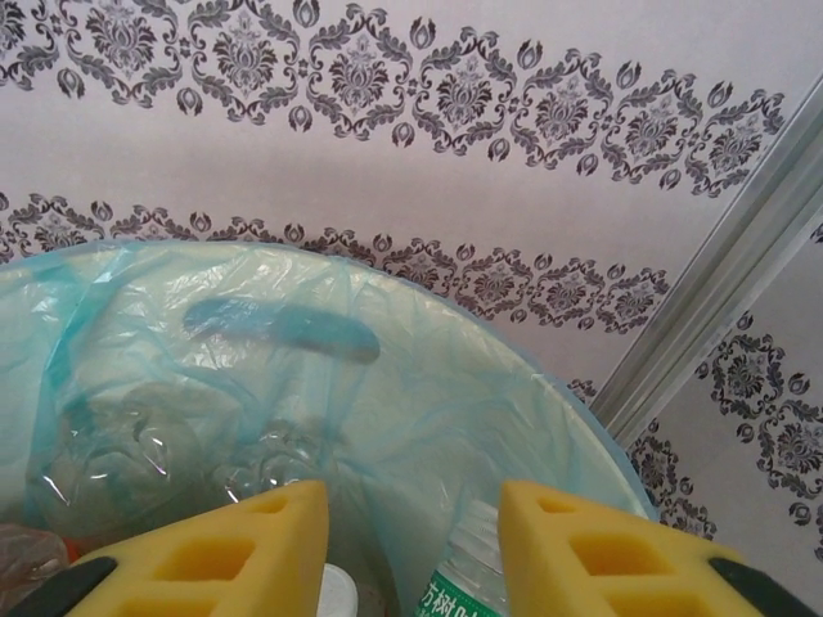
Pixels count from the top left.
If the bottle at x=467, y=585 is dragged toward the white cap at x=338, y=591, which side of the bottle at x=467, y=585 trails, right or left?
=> right
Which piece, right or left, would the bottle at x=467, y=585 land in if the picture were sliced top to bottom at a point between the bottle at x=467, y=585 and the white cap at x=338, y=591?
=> right
